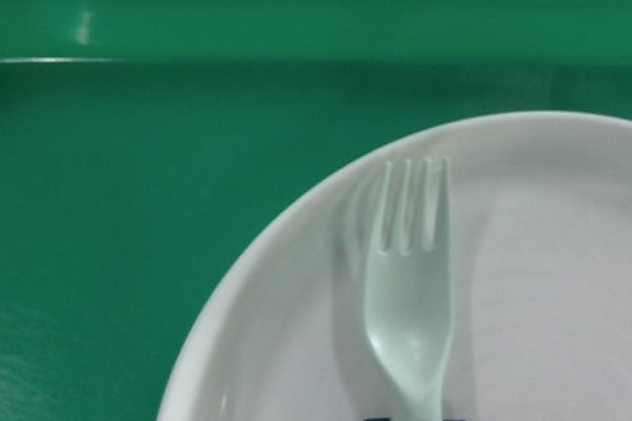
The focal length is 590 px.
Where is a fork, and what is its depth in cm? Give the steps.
Position in the image: (407, 269)
Opposite edges: (364, 299), (451, 299)
Apparent size = 451 - 364 = 87 px
Physical size ~ 2.2 cm
Distance = focal length * physical size / apparent size = 590 * 2.2 / 87 = 14.9 cm
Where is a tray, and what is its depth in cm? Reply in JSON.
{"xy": [170, 81], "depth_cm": 15.6}
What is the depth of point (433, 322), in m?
0.148
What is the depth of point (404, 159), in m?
0.145
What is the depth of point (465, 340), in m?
0.152
